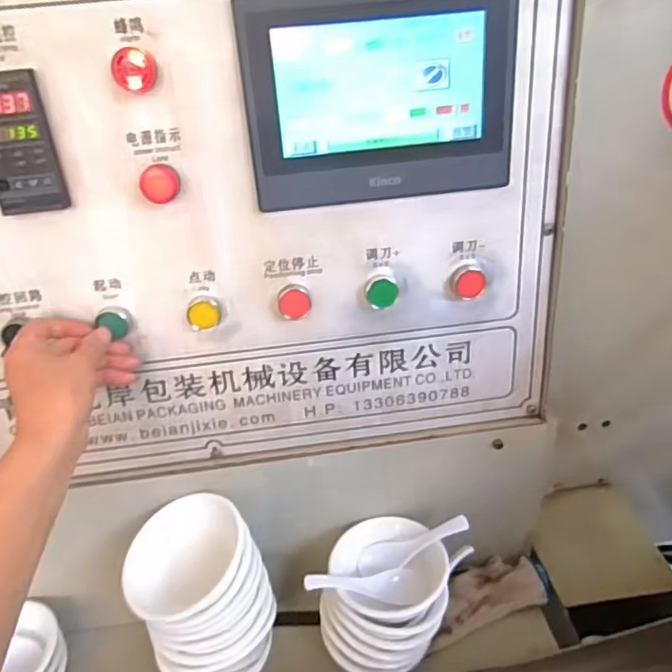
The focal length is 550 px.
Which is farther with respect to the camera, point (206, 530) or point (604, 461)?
point (604, 461)

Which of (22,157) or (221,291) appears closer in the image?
(22,157)

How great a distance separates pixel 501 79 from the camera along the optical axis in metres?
0.420

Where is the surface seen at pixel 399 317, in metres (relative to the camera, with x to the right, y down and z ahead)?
(0.056, -0.017, 0.492)

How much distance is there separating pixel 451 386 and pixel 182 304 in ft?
0.849

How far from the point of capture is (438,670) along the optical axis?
22.58 inches

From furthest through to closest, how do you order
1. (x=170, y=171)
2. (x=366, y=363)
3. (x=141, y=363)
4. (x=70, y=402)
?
(x=366, y=363), (x=141, y=363), (x=170, y=171), (x=70, y=402)

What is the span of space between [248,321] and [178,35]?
22.0cm

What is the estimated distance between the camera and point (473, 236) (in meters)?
0.473

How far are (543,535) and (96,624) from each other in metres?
0.525

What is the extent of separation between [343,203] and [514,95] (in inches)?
6.00

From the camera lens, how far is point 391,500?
600mm

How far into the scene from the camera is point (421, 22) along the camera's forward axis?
15.64 inches

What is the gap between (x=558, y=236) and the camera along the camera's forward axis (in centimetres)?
47.7

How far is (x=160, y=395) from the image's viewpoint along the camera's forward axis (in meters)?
0.492

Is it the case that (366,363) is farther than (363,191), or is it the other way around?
(366,363)

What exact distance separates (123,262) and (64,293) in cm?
5.6

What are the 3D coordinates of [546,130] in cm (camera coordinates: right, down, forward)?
(16.7, -16.3, 44.5)

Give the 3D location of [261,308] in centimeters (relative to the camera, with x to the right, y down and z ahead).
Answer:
(-6.4, -2.3, 47.1)

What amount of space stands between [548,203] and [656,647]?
1.359ft

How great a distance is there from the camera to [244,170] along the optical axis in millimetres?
426

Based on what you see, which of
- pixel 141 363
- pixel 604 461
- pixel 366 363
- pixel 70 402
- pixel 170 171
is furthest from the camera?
pixel 604 461

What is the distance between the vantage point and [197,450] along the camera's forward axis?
52.2 cm
